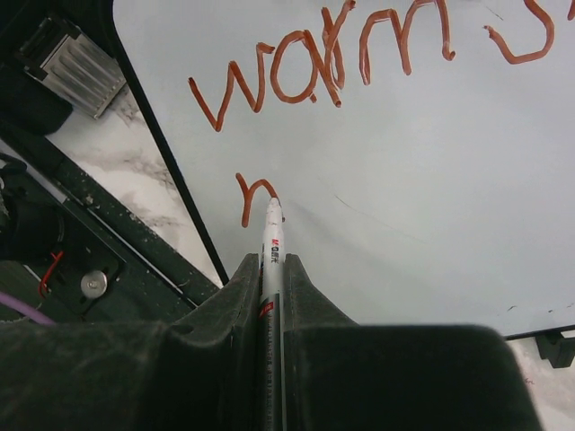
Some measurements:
Q1. What's the distance from my viewpoint to the surface at (170,30) (cm)?
A1. 14.9 centimeters

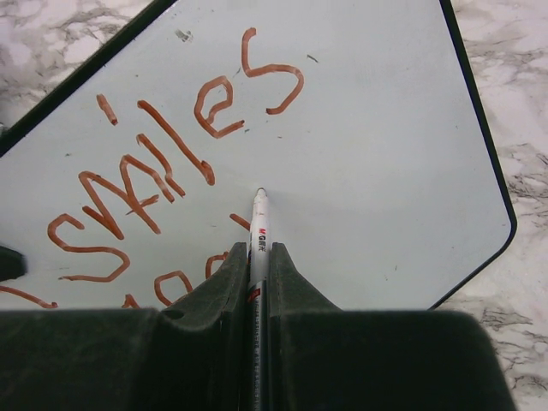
Q2. What's the distance from my viewpoint to the surface at (26,145) (cm)?
A2. 14.2 centimeters

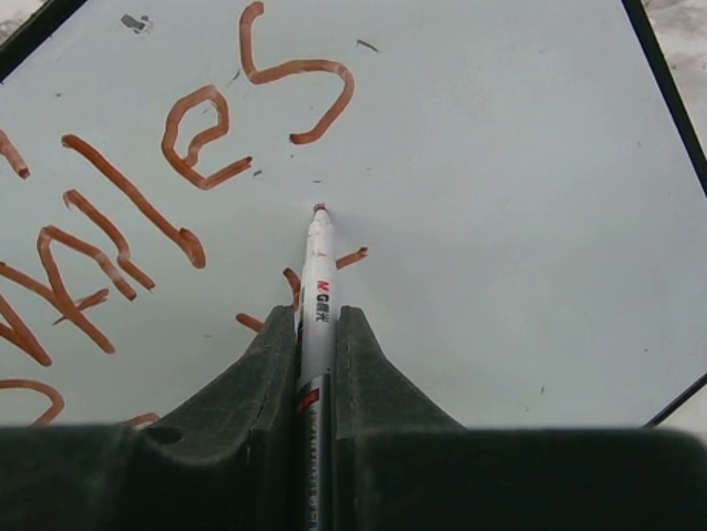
Q3. What's the distance from my viewpoint to the surface at (618,229) (cm)?
A3. 22.6 centimeters

